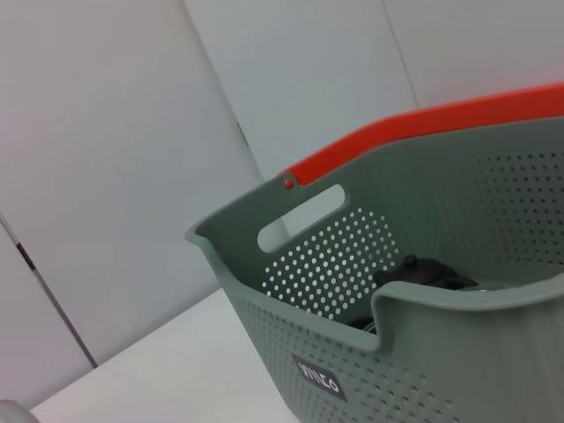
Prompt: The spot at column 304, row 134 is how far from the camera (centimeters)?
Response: 75.2 cm.

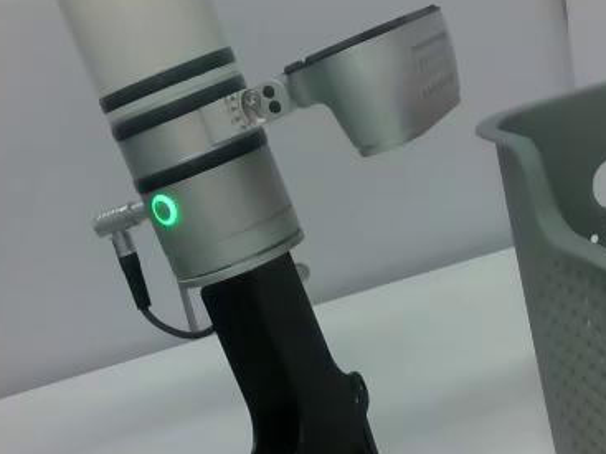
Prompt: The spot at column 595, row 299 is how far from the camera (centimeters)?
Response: 39.7 cm.

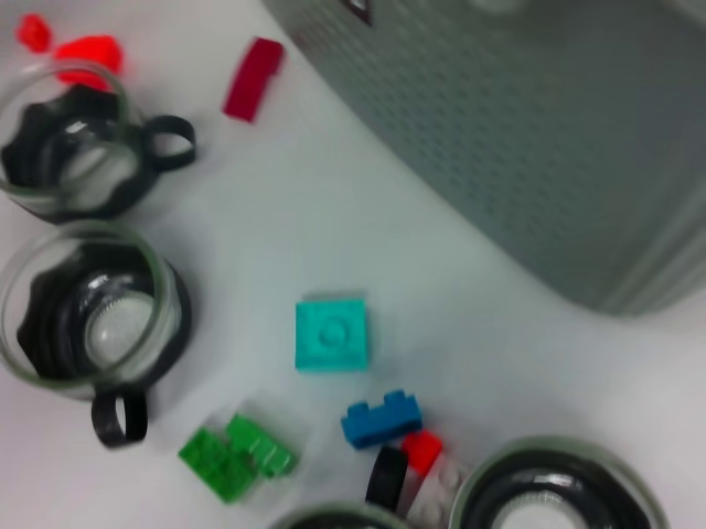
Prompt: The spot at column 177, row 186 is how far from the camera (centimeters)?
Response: 35.7 cm.

